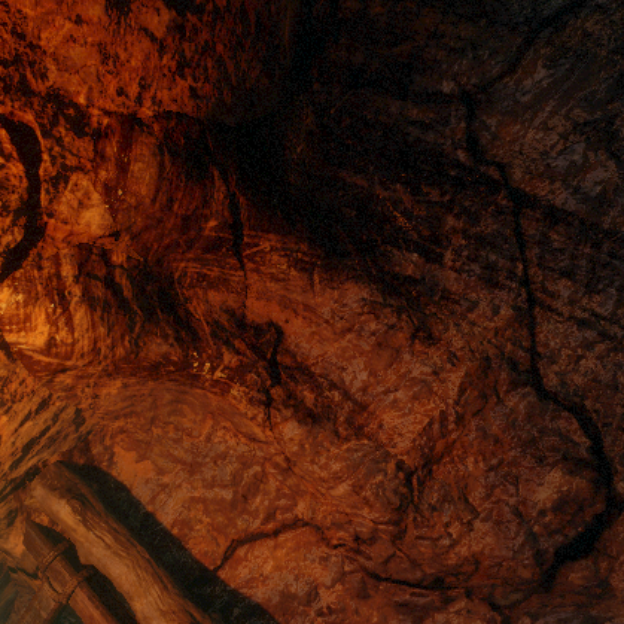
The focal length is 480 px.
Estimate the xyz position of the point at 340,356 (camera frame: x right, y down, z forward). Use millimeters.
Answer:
(189, 326, 3607)

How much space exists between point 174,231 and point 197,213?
7.6 inches

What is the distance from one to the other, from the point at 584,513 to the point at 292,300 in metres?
2.35

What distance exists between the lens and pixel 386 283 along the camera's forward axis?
357cm

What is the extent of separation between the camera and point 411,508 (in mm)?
3364

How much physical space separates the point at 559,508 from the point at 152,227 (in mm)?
3192

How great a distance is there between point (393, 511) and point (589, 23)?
11.7 ft

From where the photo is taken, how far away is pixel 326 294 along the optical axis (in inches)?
137

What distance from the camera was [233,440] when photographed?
3.76 metres

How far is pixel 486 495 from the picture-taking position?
3408mm

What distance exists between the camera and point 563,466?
11.0 feet

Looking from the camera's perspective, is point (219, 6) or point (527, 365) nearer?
point (219, 6)

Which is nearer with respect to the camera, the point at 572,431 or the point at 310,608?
the point at 572,431

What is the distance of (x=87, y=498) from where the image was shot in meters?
3.58

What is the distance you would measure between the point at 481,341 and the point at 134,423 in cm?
279

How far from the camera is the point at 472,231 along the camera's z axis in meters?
3.64

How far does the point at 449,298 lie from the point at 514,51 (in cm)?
181

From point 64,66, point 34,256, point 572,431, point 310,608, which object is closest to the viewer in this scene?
point 64,66

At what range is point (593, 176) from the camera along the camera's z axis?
3.43 meters

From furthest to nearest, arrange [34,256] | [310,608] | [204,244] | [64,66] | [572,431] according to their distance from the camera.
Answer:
1. [310,608]
2. [572,431]
3. [204,244]
4. [34,256]
5. [64,66]

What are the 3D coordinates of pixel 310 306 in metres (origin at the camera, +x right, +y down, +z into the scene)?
(-0.03, -0.05, 3.55)

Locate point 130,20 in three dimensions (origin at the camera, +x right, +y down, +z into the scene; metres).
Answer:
(-0.87, -1.39, 2.12)

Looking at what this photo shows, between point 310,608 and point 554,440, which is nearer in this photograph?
point 554,440
